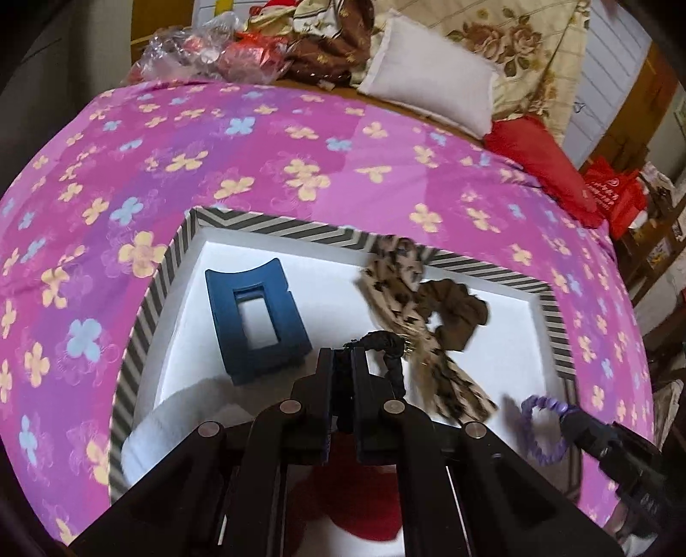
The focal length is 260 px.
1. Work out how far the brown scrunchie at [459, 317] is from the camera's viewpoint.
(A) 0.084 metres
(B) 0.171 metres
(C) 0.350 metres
B
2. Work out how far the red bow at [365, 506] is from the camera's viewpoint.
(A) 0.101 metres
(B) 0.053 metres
A
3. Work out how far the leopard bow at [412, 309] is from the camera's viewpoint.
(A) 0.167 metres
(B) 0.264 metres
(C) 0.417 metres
A
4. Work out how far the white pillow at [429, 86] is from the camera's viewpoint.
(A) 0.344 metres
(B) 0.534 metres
B
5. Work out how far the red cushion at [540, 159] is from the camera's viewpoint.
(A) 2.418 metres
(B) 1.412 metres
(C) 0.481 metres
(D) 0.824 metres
C
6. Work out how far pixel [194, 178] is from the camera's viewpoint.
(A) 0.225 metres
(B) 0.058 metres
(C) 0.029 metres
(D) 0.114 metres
A
